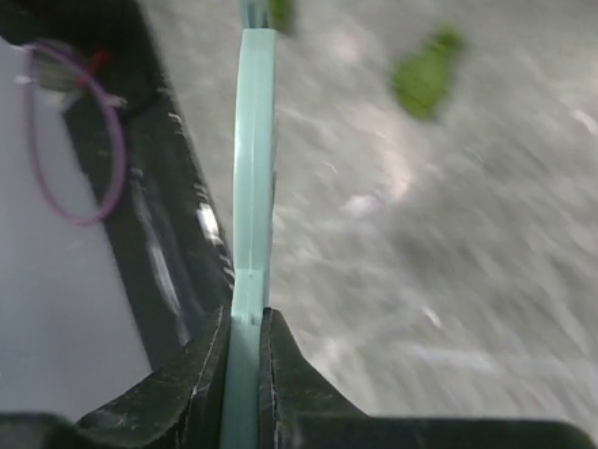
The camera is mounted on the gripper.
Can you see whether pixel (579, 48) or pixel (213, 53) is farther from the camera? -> pixel (213, 53)
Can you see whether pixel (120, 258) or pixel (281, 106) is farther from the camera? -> pixel (120, 258)
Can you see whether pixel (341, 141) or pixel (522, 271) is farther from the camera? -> pixel (341, 141)
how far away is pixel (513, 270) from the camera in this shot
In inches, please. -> 12.8 in
